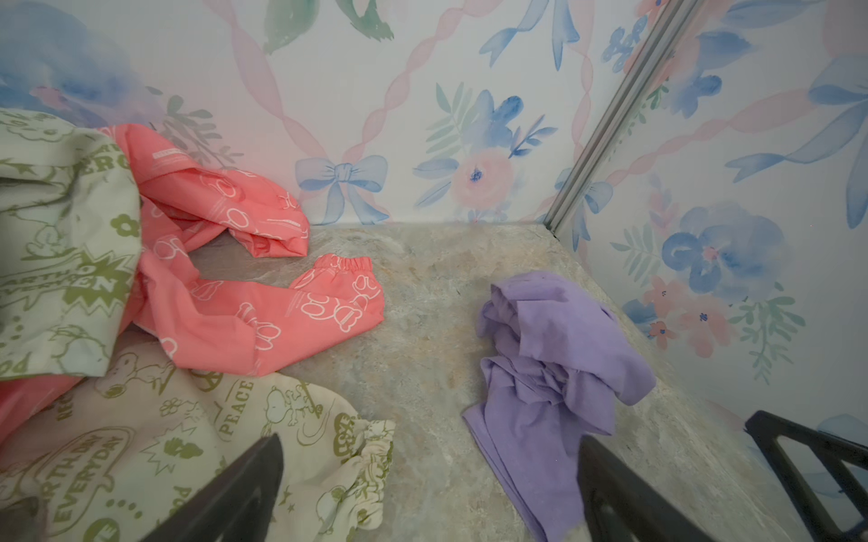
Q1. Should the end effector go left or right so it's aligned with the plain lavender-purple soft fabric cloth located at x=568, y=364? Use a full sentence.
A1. With respect to the fingers, the plain lavender-purple soft fabric cloth located at x=568, y=364 is located on the right.

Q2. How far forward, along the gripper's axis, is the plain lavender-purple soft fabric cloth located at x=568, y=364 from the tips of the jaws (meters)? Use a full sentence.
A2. The approach-axis offset between the TCP and the plain lavender-purple soft fabric cloth located at x=568, y=364 is 0.169 m.

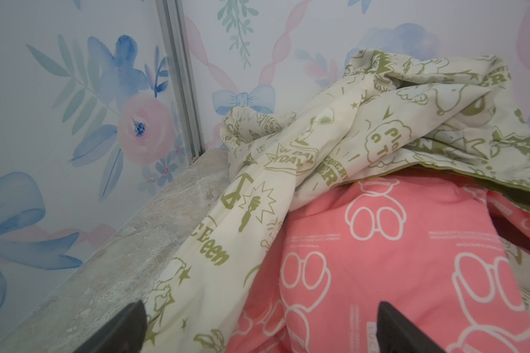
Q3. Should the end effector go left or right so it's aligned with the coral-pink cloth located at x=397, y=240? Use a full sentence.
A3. With respect to the fingers, the coral-pink cloth located at x=397, y=240 is located on the right.

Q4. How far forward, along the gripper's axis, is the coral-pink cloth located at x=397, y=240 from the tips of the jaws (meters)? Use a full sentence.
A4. The approach-axis offset between the TCP and the coral-pink cloth located at x=397, y=240 is 0.059 m.

